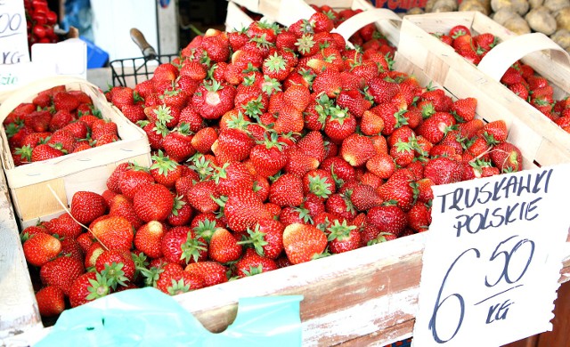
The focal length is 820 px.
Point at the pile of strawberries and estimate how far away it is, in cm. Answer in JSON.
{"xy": [264, 165], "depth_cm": 68.0}
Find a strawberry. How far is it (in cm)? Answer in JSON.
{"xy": [183, 246], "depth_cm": 62.7}
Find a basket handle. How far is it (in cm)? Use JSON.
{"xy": [364, 20], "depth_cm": 90.4}
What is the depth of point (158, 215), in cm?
66.4
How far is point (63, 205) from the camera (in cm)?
68.7
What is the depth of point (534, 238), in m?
0.665
